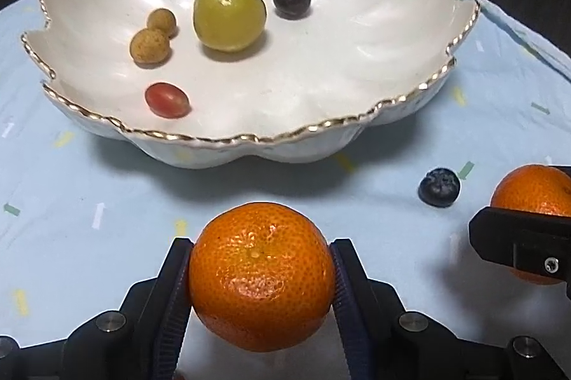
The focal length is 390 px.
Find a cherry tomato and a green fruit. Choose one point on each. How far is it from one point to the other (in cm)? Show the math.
Cherry tomato: pixel (168, 100), depth ~ 22.0 cm
Green fruit: pixel (229, 16), depth ~ 23.2 cm
Offset in the image plane ~ 6.4 cm
Depth offset = 23.2 - 22.0 = 1.2 cm
Distance = sqrt(offset in the image plane**2 + depth offset**2) = sqrt(6.4**2 + 1.2**2) = 6.5 cm
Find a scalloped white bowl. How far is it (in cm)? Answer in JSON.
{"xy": [393, 112], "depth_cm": 16.6}
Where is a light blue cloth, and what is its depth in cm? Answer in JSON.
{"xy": [12, 201], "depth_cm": 20.4}
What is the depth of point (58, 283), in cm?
17.3
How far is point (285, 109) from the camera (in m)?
0.227
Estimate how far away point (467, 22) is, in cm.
17.8
